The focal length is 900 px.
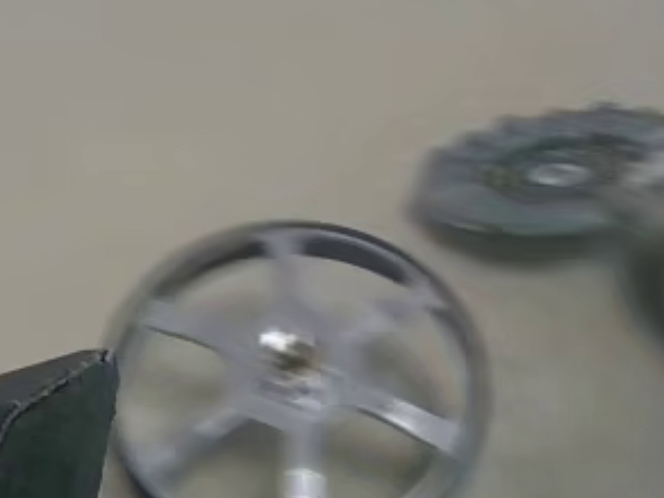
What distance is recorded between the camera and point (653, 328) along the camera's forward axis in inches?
9.57

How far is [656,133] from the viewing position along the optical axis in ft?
0.982

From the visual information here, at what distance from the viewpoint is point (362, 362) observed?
205mm

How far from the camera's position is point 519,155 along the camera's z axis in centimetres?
29.7

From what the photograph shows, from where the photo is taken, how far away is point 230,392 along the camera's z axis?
18.5 centimetres

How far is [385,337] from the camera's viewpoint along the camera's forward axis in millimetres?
212

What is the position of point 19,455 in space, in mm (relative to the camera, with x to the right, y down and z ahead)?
(-26, 17, 73)

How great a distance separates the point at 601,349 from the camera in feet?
0.776

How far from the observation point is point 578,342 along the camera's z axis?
0.781ft

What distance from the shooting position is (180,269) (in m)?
0.206
